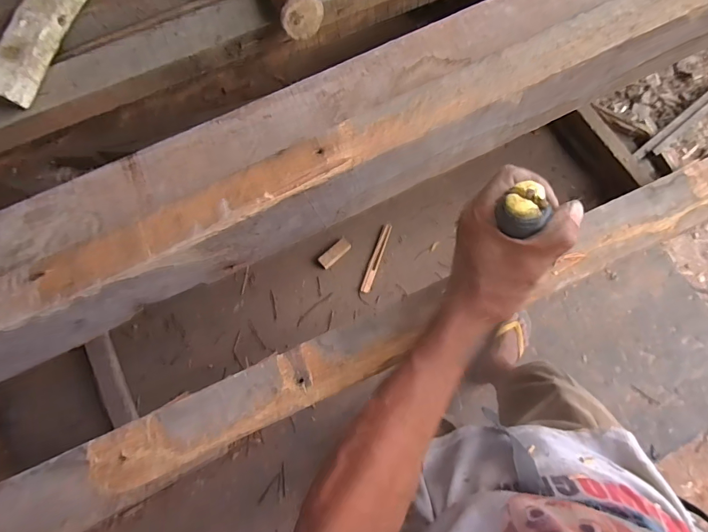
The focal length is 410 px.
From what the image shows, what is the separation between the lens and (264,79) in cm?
150.0

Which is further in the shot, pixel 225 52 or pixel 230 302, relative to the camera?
pixel 230 302

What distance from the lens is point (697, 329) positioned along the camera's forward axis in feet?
3.890

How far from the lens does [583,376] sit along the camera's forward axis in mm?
1188

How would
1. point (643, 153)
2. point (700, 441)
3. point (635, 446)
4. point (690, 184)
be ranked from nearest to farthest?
1. point (690, 184)
2. point (635, 446)
3. point (700, 441)
4. point (643, 153)

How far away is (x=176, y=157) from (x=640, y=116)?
4.890ft

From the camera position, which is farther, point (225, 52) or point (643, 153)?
point (643, 153)

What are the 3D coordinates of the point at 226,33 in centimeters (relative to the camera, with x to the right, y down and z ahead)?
(-15.7, -29.0, 51.6)

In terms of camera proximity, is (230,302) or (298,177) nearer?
(298,177)

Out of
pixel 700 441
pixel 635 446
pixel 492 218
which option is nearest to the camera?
pixel 492 218

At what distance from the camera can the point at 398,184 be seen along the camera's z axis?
49.3 centimetres

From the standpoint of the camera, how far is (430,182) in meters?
1.310

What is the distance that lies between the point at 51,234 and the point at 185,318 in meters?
0.817

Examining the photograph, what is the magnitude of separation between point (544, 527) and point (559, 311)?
1049 millimetres

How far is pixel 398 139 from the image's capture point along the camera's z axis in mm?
424

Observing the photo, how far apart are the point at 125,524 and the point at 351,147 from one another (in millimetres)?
1269

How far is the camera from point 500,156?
131.6 cm

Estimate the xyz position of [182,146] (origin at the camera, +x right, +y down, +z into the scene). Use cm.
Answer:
(-20.7, -14.7, 51.3)

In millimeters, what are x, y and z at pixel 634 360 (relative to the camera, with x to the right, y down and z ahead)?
(860, 288, 1182)

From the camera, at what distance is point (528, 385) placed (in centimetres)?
76.4

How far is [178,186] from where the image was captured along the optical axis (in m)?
0.502

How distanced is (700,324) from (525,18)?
3.926 feet

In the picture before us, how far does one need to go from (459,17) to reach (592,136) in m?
0.930
